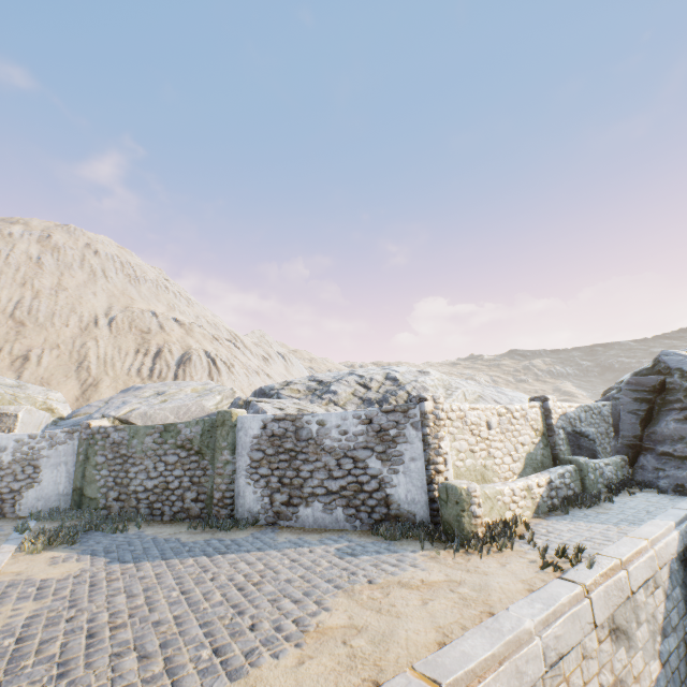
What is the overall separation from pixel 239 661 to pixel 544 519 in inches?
311

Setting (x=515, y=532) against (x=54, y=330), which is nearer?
(x=515, y=532)

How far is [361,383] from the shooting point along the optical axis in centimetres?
1938

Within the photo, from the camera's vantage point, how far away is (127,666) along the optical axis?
3.91m

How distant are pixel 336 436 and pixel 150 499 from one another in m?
6.67

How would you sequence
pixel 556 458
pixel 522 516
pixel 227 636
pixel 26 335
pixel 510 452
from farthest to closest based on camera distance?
pixel 26 335, pixel 556 458, pixel 510 452, pixel 522 516, pixel 227 636

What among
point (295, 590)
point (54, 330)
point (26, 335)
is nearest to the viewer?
point (295, 590)

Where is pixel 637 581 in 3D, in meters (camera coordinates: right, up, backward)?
(4.92, -3.99, -5.76)

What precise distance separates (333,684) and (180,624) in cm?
251

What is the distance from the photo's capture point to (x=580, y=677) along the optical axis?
4410 millimetres

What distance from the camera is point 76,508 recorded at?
39.0 ft

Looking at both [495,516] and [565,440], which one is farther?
[565,440]

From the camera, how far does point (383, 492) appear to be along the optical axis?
8547mm

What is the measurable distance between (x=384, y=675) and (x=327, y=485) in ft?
18.3

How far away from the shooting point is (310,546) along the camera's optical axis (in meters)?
7.53

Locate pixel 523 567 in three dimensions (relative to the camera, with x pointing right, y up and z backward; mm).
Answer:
(3106, -3866, -5934)

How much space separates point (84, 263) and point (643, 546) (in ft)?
259

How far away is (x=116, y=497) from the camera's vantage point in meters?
11.5

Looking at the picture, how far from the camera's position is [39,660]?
409cm

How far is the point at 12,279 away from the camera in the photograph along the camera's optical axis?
48438 mm

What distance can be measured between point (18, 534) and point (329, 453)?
911 centimetres

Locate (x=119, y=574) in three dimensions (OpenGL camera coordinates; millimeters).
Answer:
(-4266, -4409, -6547)

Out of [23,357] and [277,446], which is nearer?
[277,446]
